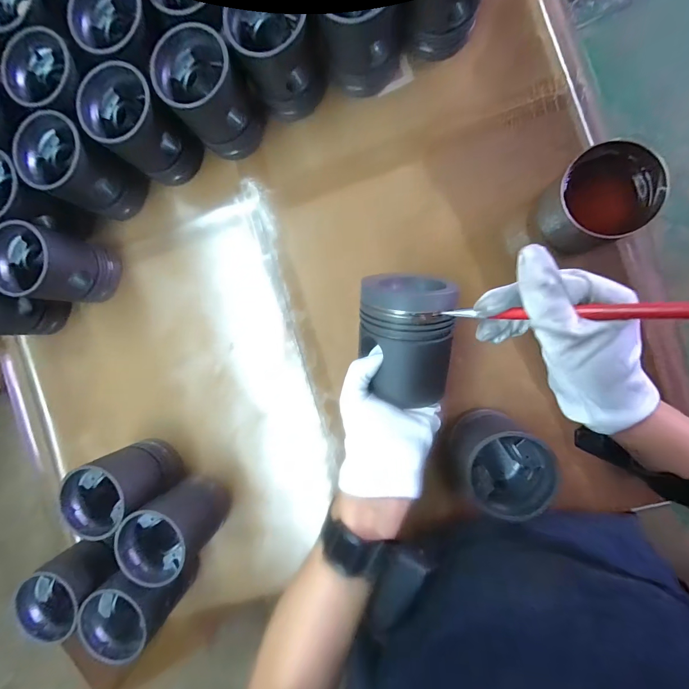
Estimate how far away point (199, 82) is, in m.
0.378
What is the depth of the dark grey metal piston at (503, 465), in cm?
39.2
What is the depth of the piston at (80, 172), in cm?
45.2
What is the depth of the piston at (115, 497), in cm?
46.7
